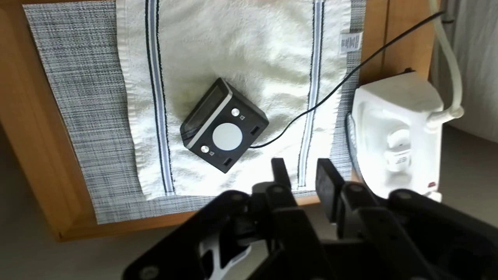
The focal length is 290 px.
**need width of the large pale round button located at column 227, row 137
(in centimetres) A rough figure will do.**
I'd put it at 4cm.

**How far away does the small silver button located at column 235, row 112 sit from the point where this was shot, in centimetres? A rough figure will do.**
Depth: 37cm.

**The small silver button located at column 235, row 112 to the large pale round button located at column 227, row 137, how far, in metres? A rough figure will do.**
Looks like 0.04m.

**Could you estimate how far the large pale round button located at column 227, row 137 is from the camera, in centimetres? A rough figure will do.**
Maybe 39cm.

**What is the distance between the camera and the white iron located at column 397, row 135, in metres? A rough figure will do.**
It's roughly 0.42m from the lens.

